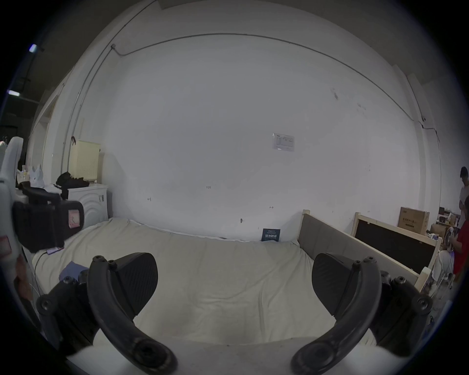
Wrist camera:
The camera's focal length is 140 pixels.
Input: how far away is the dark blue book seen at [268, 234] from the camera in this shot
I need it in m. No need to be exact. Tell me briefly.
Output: Around 1.30 meters.
